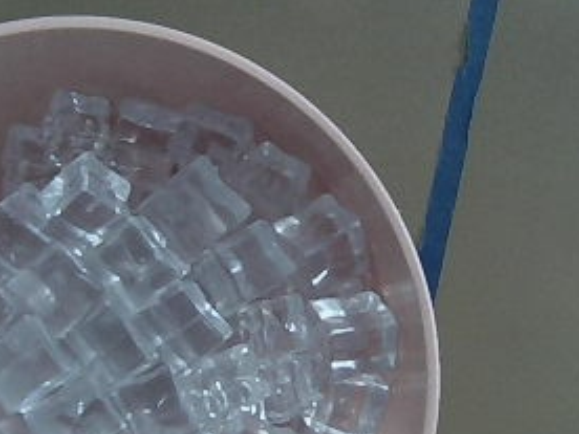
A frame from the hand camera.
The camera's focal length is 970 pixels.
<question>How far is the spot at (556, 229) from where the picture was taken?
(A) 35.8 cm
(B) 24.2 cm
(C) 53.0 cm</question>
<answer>A</answer>
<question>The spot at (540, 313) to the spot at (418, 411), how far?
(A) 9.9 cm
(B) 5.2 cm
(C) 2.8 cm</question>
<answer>A</answer>
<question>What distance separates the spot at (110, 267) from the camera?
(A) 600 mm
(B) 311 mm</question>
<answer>B</answer>
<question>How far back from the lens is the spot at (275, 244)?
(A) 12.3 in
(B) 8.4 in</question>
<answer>A</answer>
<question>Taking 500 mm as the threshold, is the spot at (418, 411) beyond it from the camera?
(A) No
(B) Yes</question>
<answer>A</answer>
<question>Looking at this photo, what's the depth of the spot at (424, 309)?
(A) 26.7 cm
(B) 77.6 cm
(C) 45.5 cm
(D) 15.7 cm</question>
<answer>A</answer>
